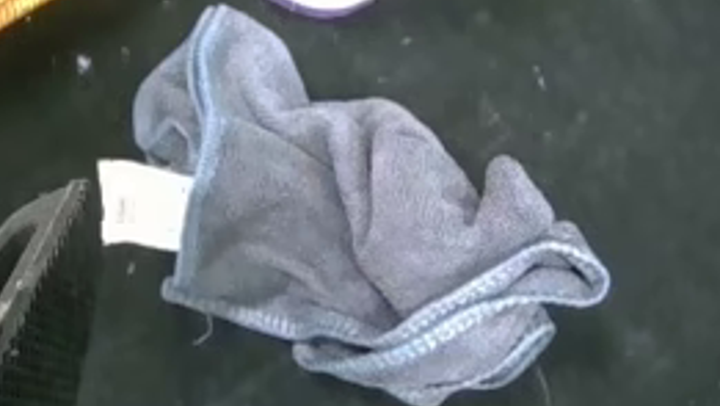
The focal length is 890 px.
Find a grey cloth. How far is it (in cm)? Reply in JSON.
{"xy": [354, 255], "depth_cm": 27.5}
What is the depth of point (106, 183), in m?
0.257
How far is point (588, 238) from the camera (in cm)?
33.9
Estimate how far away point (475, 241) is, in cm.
25.8
